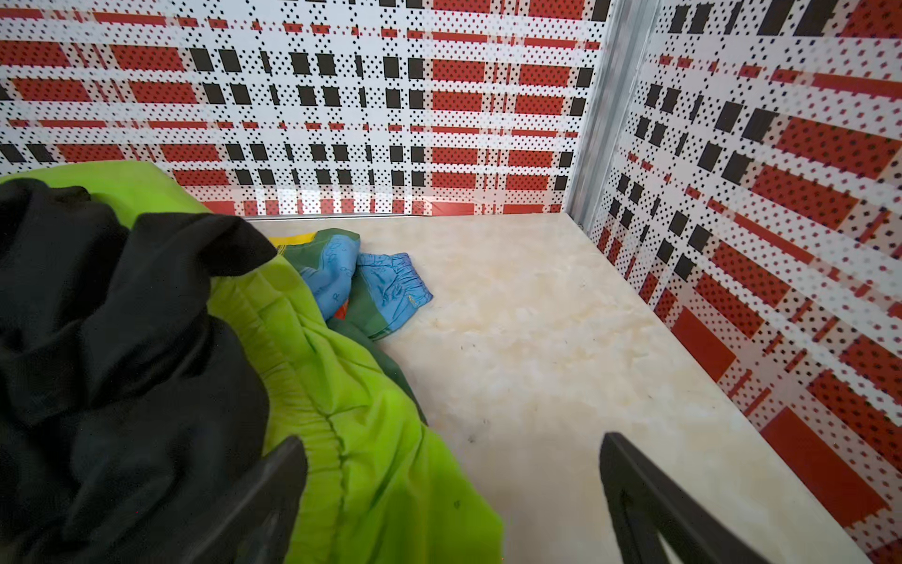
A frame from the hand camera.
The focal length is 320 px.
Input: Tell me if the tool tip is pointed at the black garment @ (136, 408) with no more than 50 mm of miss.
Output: no
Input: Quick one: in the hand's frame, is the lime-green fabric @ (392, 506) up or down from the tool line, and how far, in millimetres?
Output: down by 55
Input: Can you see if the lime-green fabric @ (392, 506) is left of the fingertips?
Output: yes
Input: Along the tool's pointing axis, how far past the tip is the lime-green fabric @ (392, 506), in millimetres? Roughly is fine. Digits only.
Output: 17
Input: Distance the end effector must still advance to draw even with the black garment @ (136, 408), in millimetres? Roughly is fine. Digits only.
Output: 7
